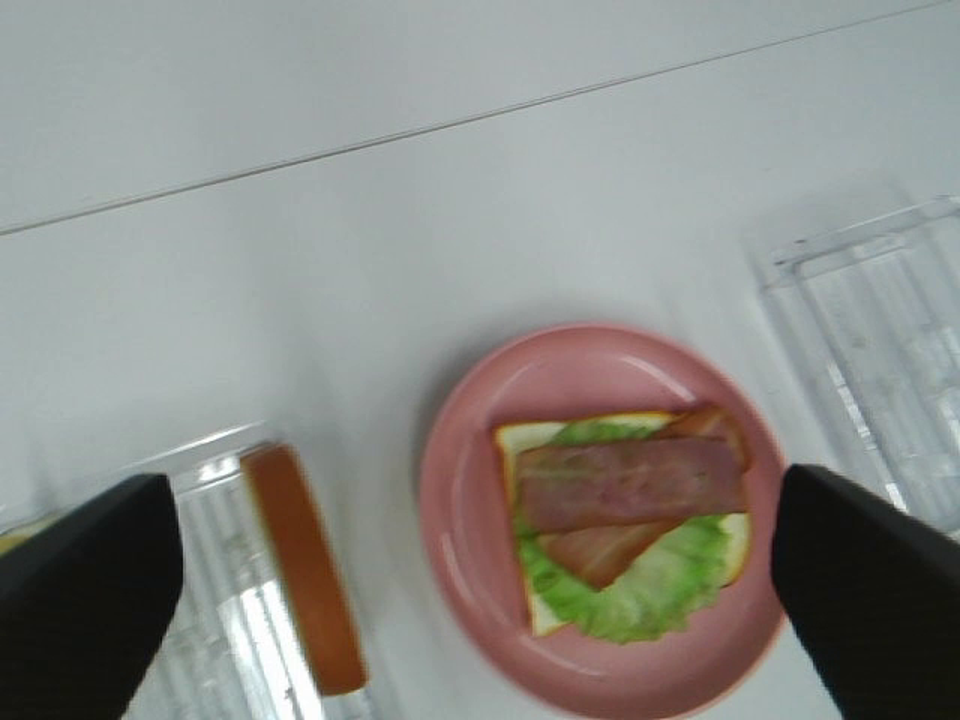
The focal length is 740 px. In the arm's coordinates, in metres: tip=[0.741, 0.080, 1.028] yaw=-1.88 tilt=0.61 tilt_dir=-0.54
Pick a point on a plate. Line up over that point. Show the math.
Plate: pixel (572, 371)
Where the gripper would land: (376, 504)
Offset right in the image ≈ 0.109 m
Offset up in the image ≈ 0.077 m
Image right, in the arm's axes = (cos(yaw), sin(yaw)) = (cos(-1.88), sin(-1.88)) = (-0.304, -0.953)
Image up, in the arm's axes = (-sin(yaw), cos(yaw)) = (0.953, -0.304)
Move = offset right * image right + offset up * image up = 0.109 * (-0.304, -0.953) + 0.077 * (0.953, -0.304) = (0.040, -0.127) m
Goal = tip + move = (0.741, 0.080) + (0.040, -0.127) = (0.781, -0.047) m
Length of the move = sqrt(0.040^2 + (-0.127)^2) = 0.133 m
Lined up before moving (within 0.02 m)? 0.133 >= 0.02, so no
